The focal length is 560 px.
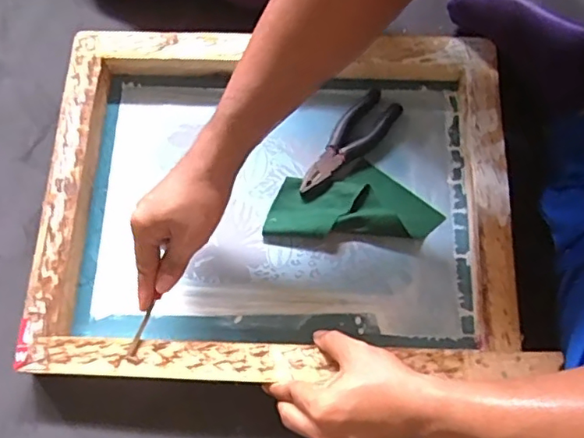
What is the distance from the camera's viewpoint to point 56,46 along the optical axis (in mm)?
657

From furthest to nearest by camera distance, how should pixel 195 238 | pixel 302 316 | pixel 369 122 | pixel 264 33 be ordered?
pixel 369 122 > pixel 302 316 > pixel 195 238 > pixel 264 33

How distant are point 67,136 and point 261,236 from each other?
0.750ft

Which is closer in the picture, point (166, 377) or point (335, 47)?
point (335, 47)

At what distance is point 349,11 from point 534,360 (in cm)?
33.8

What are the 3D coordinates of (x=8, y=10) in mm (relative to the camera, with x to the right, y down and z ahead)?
(-332, -245, 662)

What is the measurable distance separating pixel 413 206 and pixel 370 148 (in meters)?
0.080

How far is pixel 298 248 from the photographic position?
591mm

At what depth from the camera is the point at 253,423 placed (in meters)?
0.534

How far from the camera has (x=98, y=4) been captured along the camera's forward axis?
67.3 cm

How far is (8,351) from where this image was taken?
56.7cm

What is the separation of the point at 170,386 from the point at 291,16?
0.345 metres

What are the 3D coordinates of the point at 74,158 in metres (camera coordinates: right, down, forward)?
(-0.226, -0.063, 0.586)

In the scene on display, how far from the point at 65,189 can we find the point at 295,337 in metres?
0.278

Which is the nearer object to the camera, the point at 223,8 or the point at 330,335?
the point at 330,335

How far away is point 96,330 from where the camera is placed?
56.9 cm

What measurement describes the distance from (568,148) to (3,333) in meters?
0.602

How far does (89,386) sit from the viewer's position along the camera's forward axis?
20.93 inches

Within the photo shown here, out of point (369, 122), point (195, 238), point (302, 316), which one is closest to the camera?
point (195, 238)

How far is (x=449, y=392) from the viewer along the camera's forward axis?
447mm

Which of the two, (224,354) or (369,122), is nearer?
(224,354)

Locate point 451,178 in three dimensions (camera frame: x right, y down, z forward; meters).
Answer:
(0.173, -0.044, 0.608)

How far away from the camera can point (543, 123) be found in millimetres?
585
